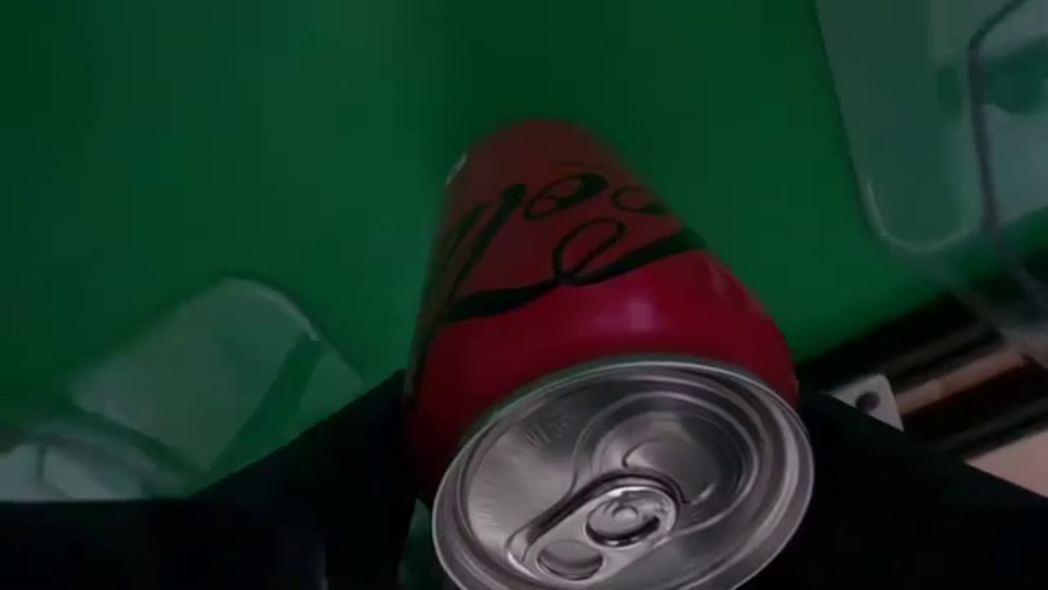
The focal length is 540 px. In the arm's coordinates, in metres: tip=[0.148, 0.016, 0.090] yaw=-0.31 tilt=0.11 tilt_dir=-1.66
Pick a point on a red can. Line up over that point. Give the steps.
Red can: pixel (577, 279)
Where the gripper would land: (580, 387)
Gap right in the image ≈ -0.005 m
Gap up in the image ≈ 0.034 m
Image right, in the arm's axes = (cos(yaw), sin(yaw)) = (cos(-0.31), sin(-0.31)) = (0.952, -0.305)
Image up, in the arm's axes = (-sin(yaw), cos(yaw)) = (0.305, 0.952)
Move = gap right × image right + gap up × image up = -0.005 × (0.952, -0.305) + 0.034 × (0.305, 0.952) = (0.006, 0.034) m
New position = tip + move = (0.148, 0.016) + (0.006, 0.034) = (0.154, 0.050) m
Distance to move = √(0.006² + 0.034²) = 0.035 m
Lined up before moving (within 0.02 m)? 0.035 ≥ 0.02, so no
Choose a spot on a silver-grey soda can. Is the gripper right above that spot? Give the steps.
Silver-grey soda can: pixel (627, 482)
Where the gripper would land: (580, 387)
Gap right in the image ≈ 0.003 m
Gap up in the image ≈ 0.008 m (measured in the arm's xy plane; from this camera angle, the point appears below the landing spot)
Image right, in the arm's axes = (cos(yaw), sin(yaw)) = (cos(-0.31), sin(-0.31)) = (0.952, -0.305)
Image up, in the arm's axes = (-sin(yaw), cos(yaw)) = (0.305, 0.952)
Move = gap right × image right + gap up × image up = 0.003 × (0.952, -0.305) + 0.008 × (0.305, 0.952) = (0.005, 0.007) m
New position = tip + move = (0.148, 0.016) + (0.005, 0.007) = (0.153, 0.023) m
Distance to move = √(0.005² + 0.007²) = 0.009 m
Lined up (within 0.02 m)? 0.009 < 0.02, so yes
